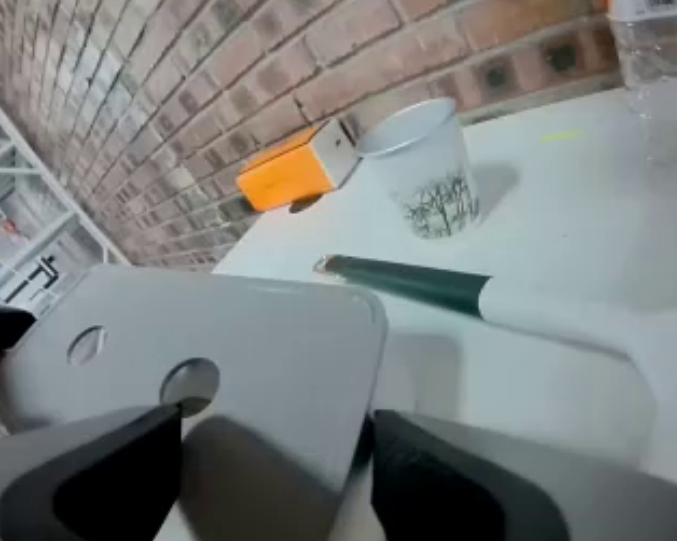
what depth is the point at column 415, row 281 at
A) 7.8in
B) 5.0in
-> A)
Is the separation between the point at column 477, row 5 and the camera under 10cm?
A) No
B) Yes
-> A)
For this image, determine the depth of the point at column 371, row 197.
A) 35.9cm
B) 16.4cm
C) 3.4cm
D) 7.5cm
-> A)
